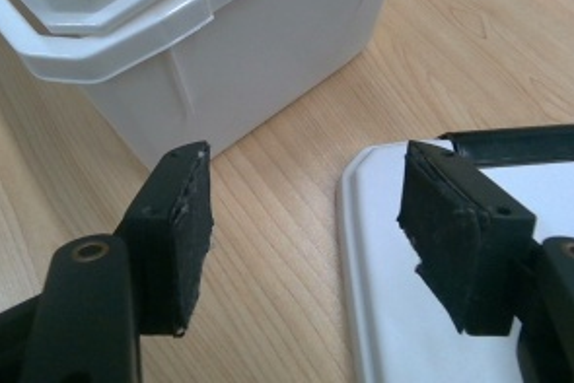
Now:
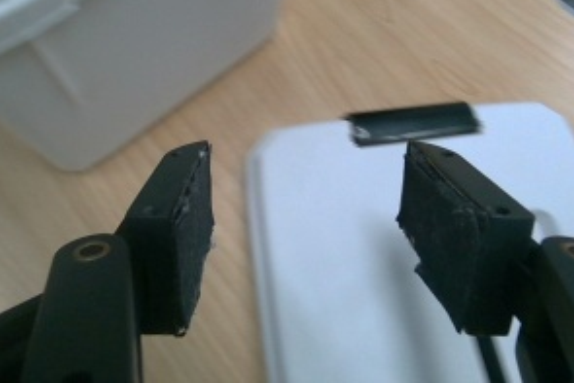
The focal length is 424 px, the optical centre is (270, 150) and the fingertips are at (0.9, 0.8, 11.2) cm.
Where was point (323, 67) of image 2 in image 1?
[415, 83]
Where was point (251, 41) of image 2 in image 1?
[347, 56]
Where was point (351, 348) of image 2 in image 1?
out of view
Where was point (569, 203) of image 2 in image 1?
out of view
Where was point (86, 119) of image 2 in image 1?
[191, 129]
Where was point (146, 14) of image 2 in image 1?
[265, 26]
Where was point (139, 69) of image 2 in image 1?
[246, 80]
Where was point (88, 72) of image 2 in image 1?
[204, 83]
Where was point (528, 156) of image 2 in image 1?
out of view
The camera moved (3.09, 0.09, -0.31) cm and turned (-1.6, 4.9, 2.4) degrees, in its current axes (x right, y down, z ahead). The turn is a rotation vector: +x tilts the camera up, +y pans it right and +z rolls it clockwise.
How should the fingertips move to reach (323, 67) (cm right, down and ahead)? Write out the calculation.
Same point in image 1: (415, 83)
Lens distortion: small
Corrected for the turn = (415, 83) rotated by (1.6, -4.9, -2.4) degrees = (373, 67)
Shift in x = 373 - 323 = 50 px
Pixels from centre = 373 - 270 = 103 px
Depth = (focal length · move right - pixels from centre · move ahead) / shift = (424 · 3.09 - 103 · (-0.31)) / 50 = (1310.16 - (-31.93)) / 50 = 1342.09 / 50 = 26.8 cm
Right of the camera = (x - centre x) · depth / focal length = (323 - 270) · 26.8 / 424 = 3.4 cm
Down from the camera = (y - centre y) · depth / focal length = (67 - 150) · 26.8 / 424 = -5.2 cm
Offset = (right, down, depth) - fingertips = (3.4, -5.2, 26.8) - (0.9, 0.8, 11.2) = (2.5, -6.0, 15.6) cm
Between the fingers? no
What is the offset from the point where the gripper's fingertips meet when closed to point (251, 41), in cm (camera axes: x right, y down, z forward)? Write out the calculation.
Same point in image 1: (347, 56)
Lens distortion: small
Corrected for the turn = (347, 56) rotated by (1.6, -4.9, -2.4) degrees = (306, 42)
Shift in x = 306 - 251 = 55 px
Pixels from centre = 306 - 270 = 36 px
Depth = (focal length · move right - pixels from centre · move ahead) / shift = (424 · 3.09 - 36 · (-0.31)) / 55 = (1310.16 - (-11.16)) / 55 = 1321.32 / 55 = 24.0 cm
Right of the camera = (x - centre x) · depth / focal length = (251 - 270) · 24.0 / 424 = -1.1 cm
Down from the camera = (y - centre y) · depth / focal length = (41 - 150) · 24.0 / 424 = -6.2 cm
Offset = (right, down, depth) - fingertips = (-1.1, -6.2, 24.0) - (0.9, 0.8, 11.2) = (-2.0, -7.0, 12.8) cm
Between the fingers? no
